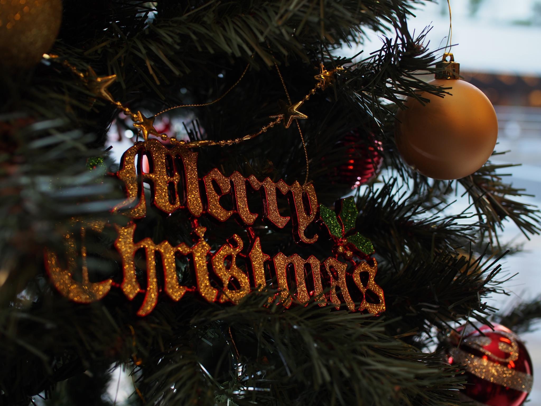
- What depth would a depth sensor at the camera report for the gold star ornament at 289,112, in meters? Reply in plain English.
- From the viewpoint of this photo, the gold star ornament at 289,112 is 0.390 meters away.
- what length is the gold star ornament at 289,112
(in meters) Reply in plain English.
- Measured along its longest side, the gold star ornament at 289,112 is about 0.021 meters.
